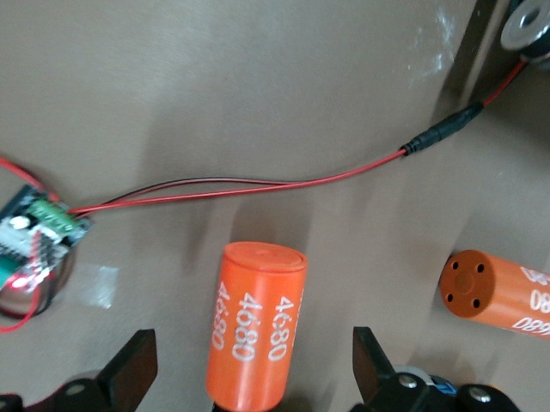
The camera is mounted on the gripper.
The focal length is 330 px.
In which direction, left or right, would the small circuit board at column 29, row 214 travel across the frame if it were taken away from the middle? left
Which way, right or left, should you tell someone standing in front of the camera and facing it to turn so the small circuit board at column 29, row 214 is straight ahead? right
